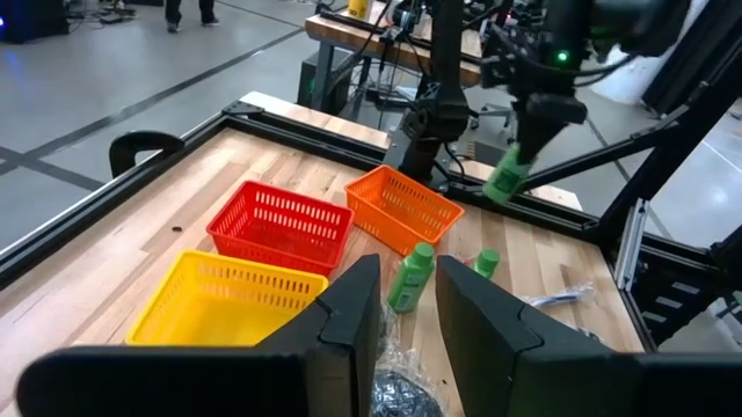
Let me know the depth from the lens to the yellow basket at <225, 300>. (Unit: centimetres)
~40.4 cm
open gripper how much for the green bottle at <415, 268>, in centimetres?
~3.3 cm
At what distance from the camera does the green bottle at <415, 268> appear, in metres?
~0.415 m
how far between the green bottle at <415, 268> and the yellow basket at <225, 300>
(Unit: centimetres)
~20.9 cm
